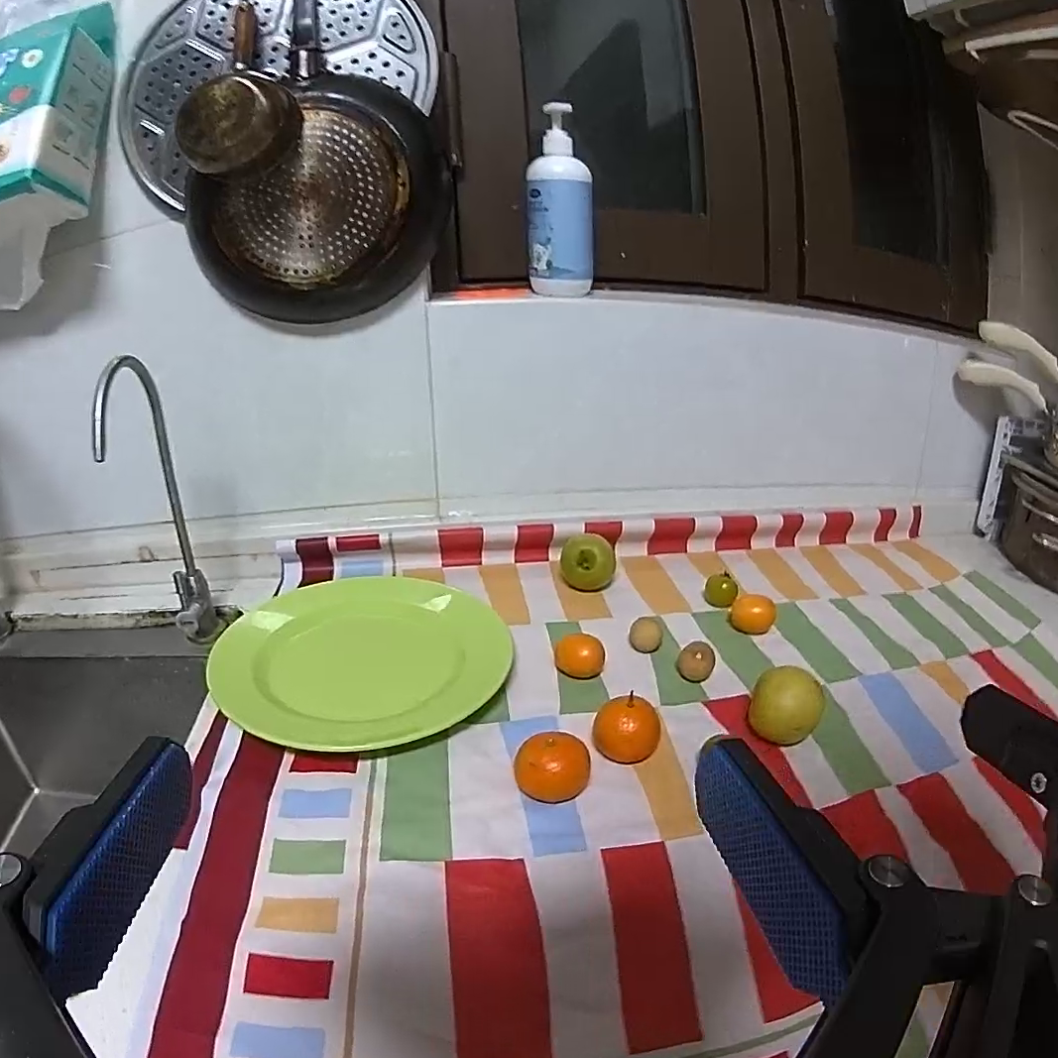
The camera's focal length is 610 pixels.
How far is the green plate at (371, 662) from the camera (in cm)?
42.8
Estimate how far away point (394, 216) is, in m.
0.419
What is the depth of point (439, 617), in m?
0.480
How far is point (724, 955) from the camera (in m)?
0.216
